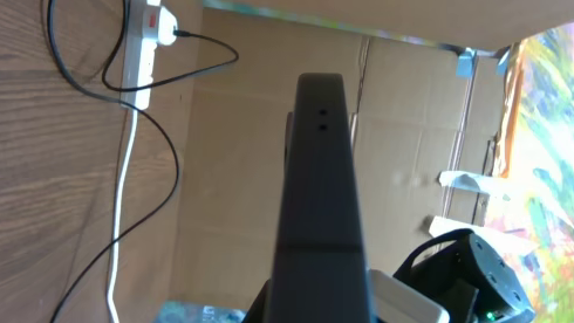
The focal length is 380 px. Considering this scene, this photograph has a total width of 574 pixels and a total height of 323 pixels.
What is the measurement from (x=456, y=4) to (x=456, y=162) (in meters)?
0.47

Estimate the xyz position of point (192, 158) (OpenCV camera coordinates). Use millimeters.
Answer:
(-254, -8, 1035)

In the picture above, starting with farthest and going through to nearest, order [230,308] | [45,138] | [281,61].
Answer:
[230,308] > [281,61] > [45,138]

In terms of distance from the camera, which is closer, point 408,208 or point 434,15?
point 434,15

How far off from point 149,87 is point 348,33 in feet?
2.04

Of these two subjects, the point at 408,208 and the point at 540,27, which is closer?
the point at 540,27

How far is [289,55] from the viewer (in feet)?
3.31

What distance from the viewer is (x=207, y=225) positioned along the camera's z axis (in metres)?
1.05

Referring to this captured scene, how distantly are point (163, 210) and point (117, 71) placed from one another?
41.8 centimetres

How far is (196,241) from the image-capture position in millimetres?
1054

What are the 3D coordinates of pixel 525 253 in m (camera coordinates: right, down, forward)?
(0.700, 0.270, 1.088)

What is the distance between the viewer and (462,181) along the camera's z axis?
3.451 ft

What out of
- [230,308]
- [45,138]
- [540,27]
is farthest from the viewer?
[230,308]

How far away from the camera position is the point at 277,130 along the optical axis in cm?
102.7

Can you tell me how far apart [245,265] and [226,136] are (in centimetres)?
36.1

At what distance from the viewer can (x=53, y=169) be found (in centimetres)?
41.5

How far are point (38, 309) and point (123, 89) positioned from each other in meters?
0.29

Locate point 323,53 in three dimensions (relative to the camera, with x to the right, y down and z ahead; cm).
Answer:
(9.8, -28.7, 101.0)

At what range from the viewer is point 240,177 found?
3.406 ft

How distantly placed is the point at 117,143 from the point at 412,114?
0.76 metres

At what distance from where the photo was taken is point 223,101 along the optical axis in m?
1.02

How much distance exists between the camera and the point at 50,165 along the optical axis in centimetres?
40.9

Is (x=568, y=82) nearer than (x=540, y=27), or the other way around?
(x=540, y=27)
